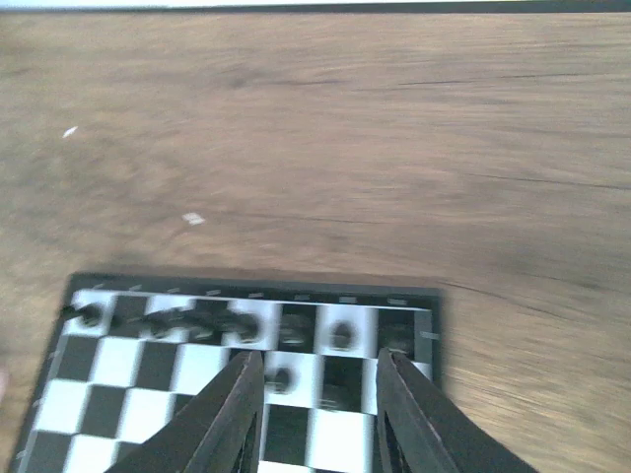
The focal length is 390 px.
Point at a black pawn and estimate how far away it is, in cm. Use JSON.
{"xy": [342, 332], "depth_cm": 24.4}
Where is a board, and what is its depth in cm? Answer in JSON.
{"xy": [112, 383], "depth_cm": 25.9}
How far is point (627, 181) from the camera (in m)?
0.266
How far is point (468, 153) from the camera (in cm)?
29.6
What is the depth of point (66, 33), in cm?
44.7
